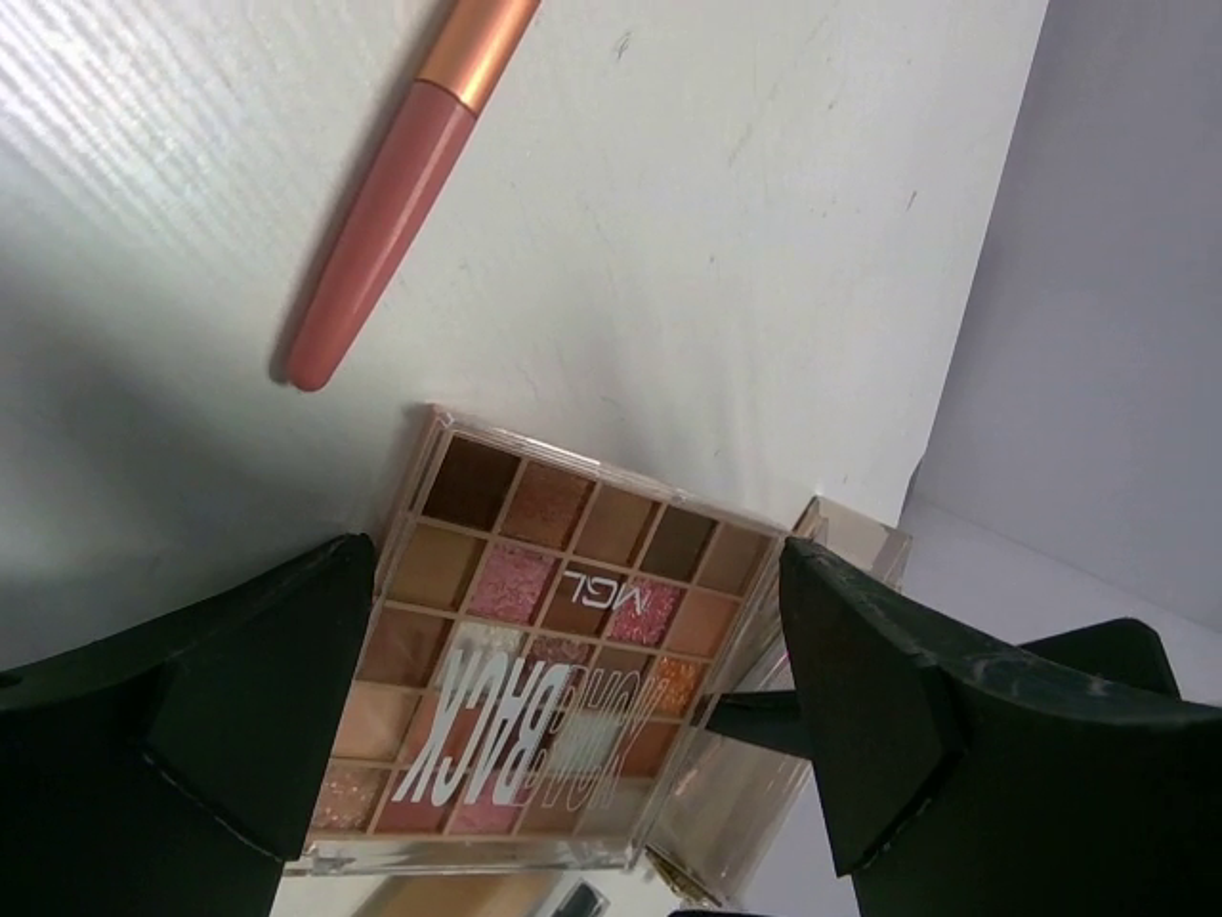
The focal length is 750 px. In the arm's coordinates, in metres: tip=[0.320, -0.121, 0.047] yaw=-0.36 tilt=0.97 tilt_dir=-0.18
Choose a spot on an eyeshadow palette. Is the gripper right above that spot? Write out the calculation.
Eyeshadow palette: pixel (566, 600)
Going straight down, the gripper lands at: (509, 517)
Gap right in the picture ~ 0.005 m
Gap up in the picture ~ -0.025 m
Picture right, in the arm's axes = (cos(yaw), sin(yaw)) = (cos(-0.36), sin(-0.36)) = (0.936, -0.352)
Picture up, in the arm's axes = (-sin(yaw), cos(yaw)) = (0.352, 0.936)
Move = gap right * picture right + gap up * picture up = 0.005 * (0.936, -0.352) + (-0.025) * (0.352, 0.936) = (-0.004, -0.025) m
Target = tip + move = (0.320, -0.121) + (-0.004, -0.025) = (0.316, -0.146) m
Distance to move = sqrt((-0.004)**2 + (-0.025)**2) = 0.025 m
Lined up (within 0.02 m)? 0.025 >= 0.02, so no
